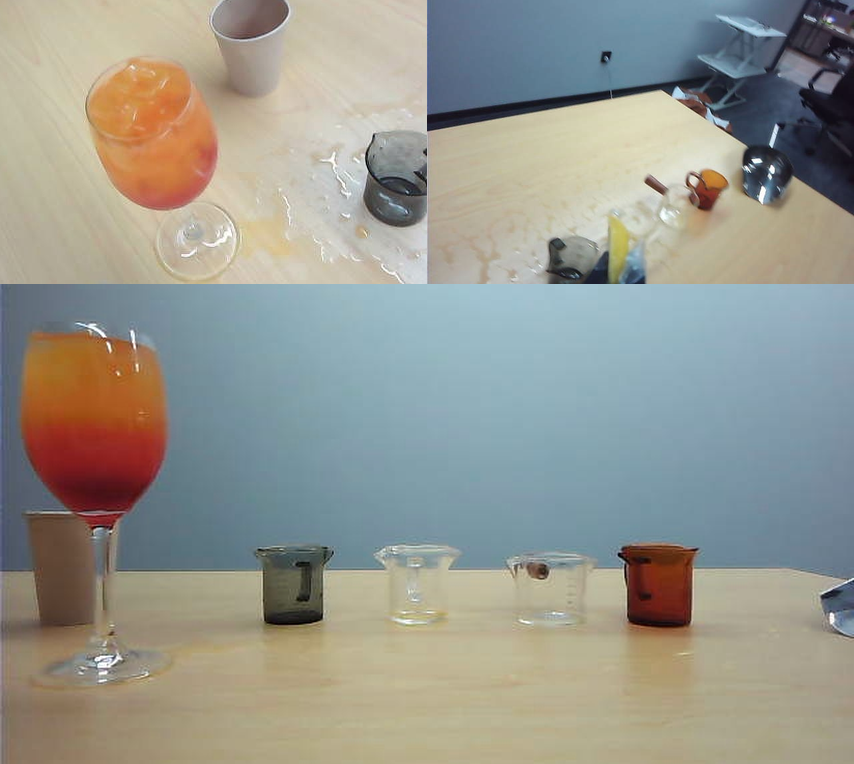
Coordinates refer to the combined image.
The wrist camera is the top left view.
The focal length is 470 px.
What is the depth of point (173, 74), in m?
0.280
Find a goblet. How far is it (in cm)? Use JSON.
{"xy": [153, 133], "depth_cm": 25.4}
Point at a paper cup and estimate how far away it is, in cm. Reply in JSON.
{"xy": [250, 40], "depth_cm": 43.2}
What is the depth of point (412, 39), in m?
0.512
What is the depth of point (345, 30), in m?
0.541
